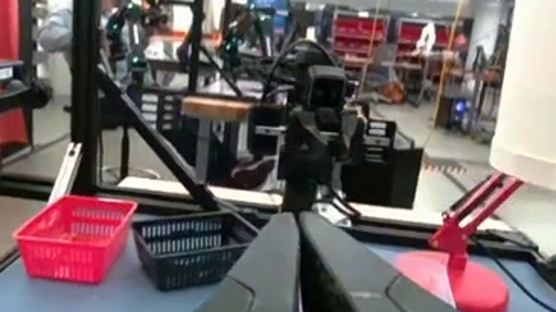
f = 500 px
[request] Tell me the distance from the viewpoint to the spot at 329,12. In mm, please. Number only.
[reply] 4676
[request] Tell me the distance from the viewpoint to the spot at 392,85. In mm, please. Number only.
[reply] 4950
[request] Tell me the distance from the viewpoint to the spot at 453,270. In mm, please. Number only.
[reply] 671
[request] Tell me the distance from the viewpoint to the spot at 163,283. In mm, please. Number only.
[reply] 569
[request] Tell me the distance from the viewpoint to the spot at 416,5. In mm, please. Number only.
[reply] 4801
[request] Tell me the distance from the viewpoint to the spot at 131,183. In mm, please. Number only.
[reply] 945
